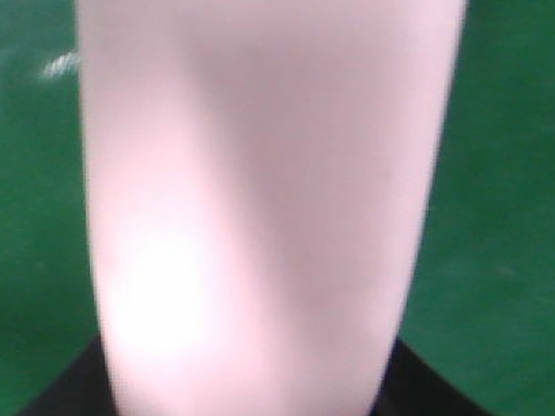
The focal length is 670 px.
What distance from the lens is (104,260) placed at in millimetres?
87

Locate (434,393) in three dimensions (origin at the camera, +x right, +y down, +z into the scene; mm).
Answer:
(18, 22, 82)

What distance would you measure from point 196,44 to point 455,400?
0.05 meters

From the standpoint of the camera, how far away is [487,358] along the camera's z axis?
17.9 centimetres

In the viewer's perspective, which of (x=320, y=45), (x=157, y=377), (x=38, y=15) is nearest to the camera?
(x=320, y=45)

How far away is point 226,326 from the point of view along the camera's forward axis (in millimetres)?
82

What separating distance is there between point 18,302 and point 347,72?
11.3 centimetres

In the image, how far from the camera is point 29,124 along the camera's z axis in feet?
0.45

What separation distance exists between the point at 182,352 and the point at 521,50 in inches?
3.77

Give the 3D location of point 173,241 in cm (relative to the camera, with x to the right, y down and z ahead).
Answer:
(-1.2, 0.4, 8.0)

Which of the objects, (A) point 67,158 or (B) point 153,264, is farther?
(A) point 67,158

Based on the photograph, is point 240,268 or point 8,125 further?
point 8,125

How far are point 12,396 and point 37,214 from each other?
0.167 ft

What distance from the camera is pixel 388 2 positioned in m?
0.07

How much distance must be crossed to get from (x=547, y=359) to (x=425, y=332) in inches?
1.36

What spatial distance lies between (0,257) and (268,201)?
0.313 feet

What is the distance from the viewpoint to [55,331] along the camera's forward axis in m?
0.16

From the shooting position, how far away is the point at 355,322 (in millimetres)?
100

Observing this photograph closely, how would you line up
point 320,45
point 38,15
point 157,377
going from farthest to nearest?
1. point 38,15
2. point 157,377
3. point 320,45

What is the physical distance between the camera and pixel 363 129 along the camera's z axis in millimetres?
75

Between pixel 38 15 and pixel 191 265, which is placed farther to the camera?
pixel 38 15

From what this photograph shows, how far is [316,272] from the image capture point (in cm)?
9.1

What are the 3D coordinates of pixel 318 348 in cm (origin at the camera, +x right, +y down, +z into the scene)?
(0.6, 2.0, 9.9)
